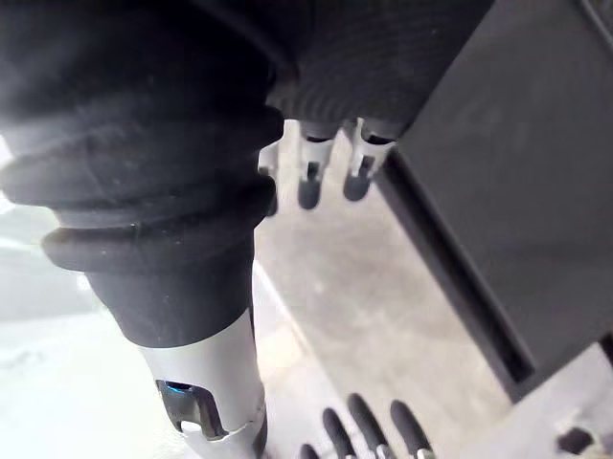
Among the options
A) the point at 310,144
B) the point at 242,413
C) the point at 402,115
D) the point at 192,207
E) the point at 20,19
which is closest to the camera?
the point at 20,19

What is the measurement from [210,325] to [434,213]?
0.316 meters

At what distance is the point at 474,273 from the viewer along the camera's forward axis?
0.322 metres

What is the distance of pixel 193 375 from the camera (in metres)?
0.068

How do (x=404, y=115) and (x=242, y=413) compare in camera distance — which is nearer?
(x=242, y=413)

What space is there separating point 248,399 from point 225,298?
1.33 inches

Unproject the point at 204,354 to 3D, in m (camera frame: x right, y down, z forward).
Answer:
(-0.022, 0.027, 0.067)

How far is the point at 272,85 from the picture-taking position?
6.3 centimetres

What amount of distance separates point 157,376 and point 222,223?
0.140ft

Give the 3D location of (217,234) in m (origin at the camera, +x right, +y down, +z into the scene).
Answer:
(-0.015, -0.001, 0.055)

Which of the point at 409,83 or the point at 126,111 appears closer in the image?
the point at 126,111

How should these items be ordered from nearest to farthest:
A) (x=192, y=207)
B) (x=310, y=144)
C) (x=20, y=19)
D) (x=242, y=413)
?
(x=20, y=19) < (x=192, y=207) < (x=242, y=413) < (x=310, y=144)

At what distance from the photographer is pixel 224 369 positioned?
7.1 cm

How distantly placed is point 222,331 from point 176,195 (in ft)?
0.113

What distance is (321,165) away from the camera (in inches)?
6.53

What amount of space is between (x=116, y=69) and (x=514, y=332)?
15.88 inches

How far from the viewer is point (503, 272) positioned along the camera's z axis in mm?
324

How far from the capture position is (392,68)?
0.077 m

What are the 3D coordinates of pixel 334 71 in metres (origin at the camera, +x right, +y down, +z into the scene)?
(0.009, -0.044, 0.075)

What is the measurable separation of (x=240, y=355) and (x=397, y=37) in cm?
8.5

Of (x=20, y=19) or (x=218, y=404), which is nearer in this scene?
(x=20, y=19)

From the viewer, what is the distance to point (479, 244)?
32.4 centimetres

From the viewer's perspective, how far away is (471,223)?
327 mm
